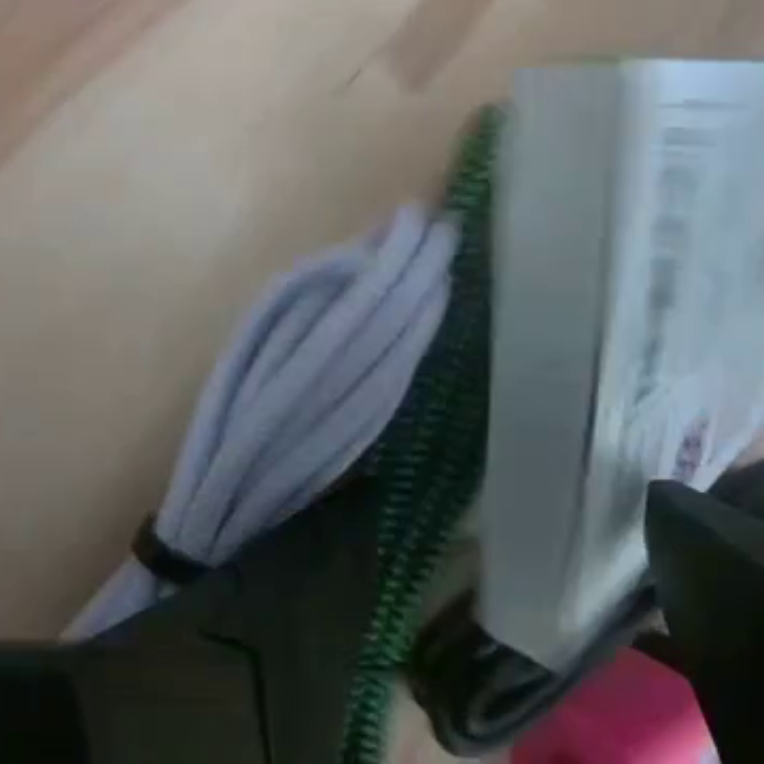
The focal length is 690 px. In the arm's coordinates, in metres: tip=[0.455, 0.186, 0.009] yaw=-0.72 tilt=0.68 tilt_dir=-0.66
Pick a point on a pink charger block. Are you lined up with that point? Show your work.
Pink charger block: pixel (627, 720)
Going straight down, the gripper lands at: (515, 502)
Offset right in the picture ≈ 0.037 m
Offset up in the picture ≈ -0.067 m
Picture right, in the arm's axes = (cos(yaw), sin(yaw)) = (cos(-0.72), sin(-0.72)) = (0.752, -0.659)
Picture up, in the arm's axes = (-sin(yaw), cos(yaw)) = (0.659, 0.752)
Move = offset right × picture right + offset up × picture up = 0.037 × (0.752, -0.659) + (-0.067) × (0.659, 0.752) = (-0.016, -0.075) m
New position = tip + move = (0.455, 0.186) + (-0.016, -0.075) = (0.439, 0.111) m
Length of the move = √((-0.016)² + (-0.075)²) = 0.077 m
Lined up (within 0.02 m)? 0.077 ≥ 0.02, so no
